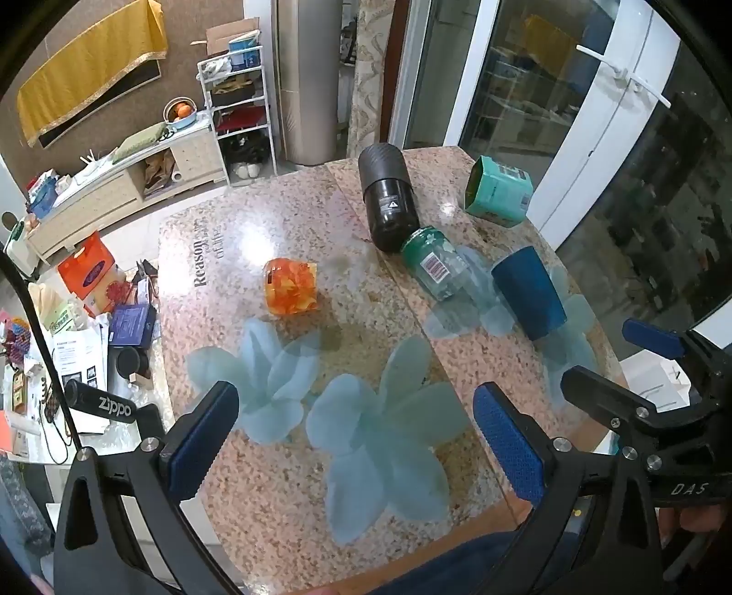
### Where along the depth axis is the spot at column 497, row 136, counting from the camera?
68.6 inches

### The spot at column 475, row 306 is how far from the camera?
14.0 inches

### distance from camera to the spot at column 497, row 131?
67.0 inches

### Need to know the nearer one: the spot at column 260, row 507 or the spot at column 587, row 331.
the spot at column 260, row 507

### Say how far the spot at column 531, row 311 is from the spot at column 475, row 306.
3.1 inches

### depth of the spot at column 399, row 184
13.8 inches

